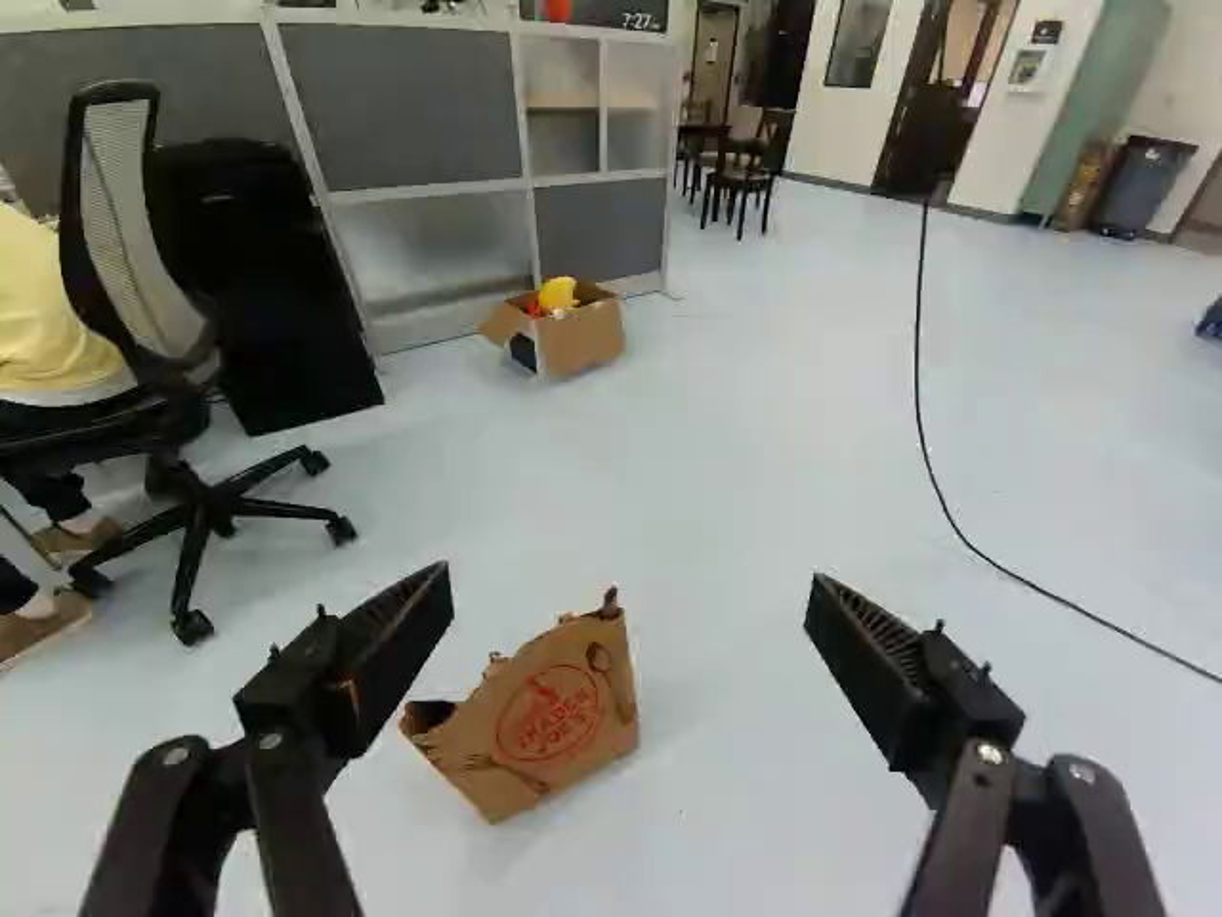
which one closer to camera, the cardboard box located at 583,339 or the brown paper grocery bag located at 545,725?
brown paper grocery bag
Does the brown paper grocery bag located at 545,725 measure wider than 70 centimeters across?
no
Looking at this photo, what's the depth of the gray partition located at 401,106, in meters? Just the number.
1.605
